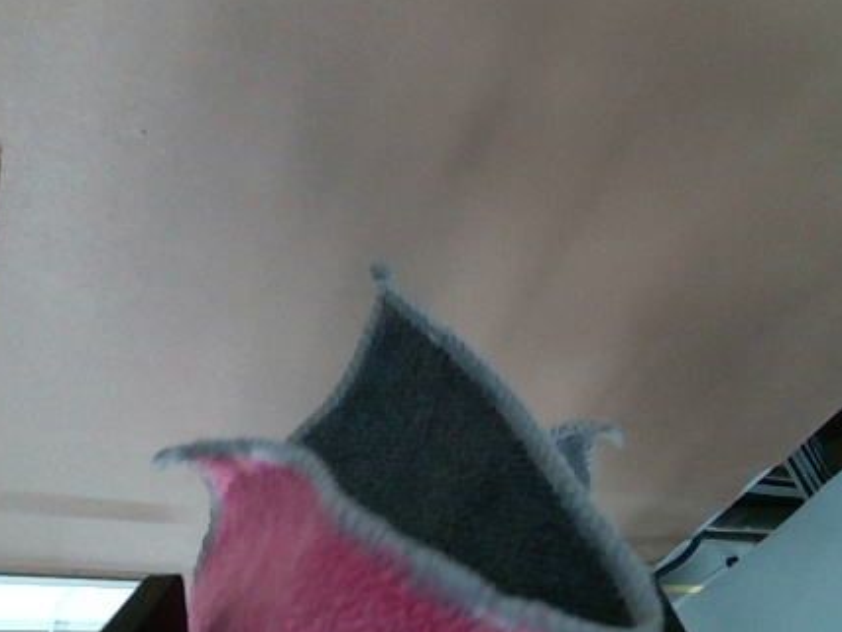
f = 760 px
What's the distance from my viewpoint to the cloth at (x=420, y=599)? (in mm)
About 113 mm from the camera.
What's the horizontal offset of the cloth at (x=420, y=599) from the tool tip in this view? (in mm)
Probably 5 mm to the right.
